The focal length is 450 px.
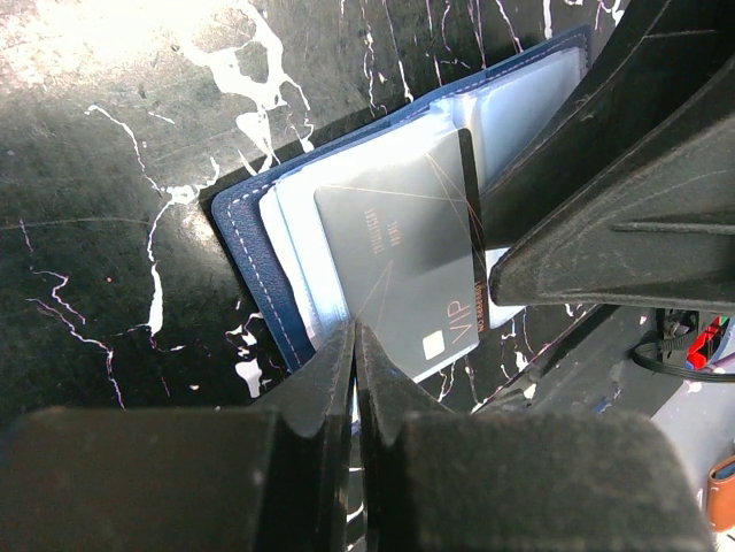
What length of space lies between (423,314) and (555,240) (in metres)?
0.06

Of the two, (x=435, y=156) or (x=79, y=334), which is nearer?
(x=79, y=334)

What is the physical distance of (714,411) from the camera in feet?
1.45

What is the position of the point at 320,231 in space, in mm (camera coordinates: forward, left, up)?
(130, 11, 14)

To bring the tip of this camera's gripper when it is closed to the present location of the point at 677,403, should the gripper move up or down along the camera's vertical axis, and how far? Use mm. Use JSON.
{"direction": "down", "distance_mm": 85}

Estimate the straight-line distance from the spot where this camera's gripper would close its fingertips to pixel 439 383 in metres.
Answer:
0.07

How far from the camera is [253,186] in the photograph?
4.80 inches

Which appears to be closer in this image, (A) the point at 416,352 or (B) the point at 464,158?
(B) the point at 464,158

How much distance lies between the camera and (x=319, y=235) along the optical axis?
0.428 ft

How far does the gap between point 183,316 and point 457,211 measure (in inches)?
3.63

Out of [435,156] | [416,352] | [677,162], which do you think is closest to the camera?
[677,162]

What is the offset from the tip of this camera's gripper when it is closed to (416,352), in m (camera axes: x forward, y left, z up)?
(0.018, -0.023, -0.009)

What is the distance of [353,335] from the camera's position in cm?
12.9

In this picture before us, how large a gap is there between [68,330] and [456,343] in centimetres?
12.8

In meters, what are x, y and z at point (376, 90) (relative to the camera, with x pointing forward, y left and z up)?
(0.143, -0.005, 0.060)

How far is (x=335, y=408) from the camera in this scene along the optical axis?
0.08 m

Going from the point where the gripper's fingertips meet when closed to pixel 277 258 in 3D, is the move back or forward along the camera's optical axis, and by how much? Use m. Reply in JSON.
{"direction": "back", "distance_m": 0.018}

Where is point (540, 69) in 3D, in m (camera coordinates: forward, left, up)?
(0.162, -0.066, 0.076)

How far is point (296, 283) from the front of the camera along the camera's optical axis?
0.14 meters

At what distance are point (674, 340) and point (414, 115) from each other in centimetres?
28.7

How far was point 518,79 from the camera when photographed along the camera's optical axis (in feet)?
0.52

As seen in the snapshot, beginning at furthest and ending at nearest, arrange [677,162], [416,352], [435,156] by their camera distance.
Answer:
[416,352] → [435,156] → [677,162]

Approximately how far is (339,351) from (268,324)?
0.04 meters

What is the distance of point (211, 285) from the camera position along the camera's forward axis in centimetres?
13.0

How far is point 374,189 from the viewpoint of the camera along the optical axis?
13.3 cm

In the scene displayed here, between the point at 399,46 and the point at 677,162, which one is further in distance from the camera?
the point at 399,46
